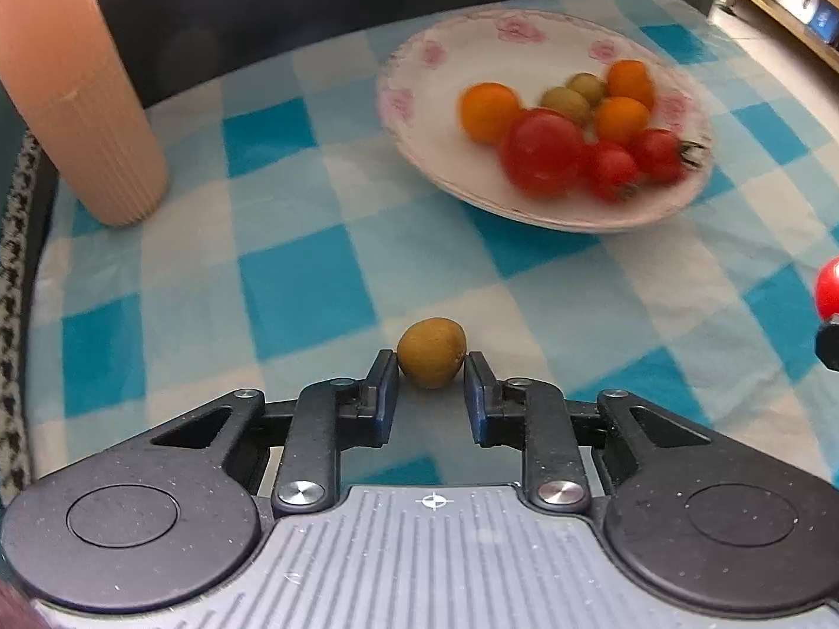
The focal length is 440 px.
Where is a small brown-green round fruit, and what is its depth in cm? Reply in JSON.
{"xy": [433, 346], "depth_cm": 14.8}
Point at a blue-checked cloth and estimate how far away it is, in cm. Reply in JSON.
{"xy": [288, 255], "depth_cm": 20.2}
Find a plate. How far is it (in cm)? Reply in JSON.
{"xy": [528, 50], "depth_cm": 26.5}
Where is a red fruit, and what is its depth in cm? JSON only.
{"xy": [610, 170], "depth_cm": 19.1}
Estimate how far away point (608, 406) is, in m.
0.091
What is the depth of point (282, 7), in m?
0.256
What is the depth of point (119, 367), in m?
0.166
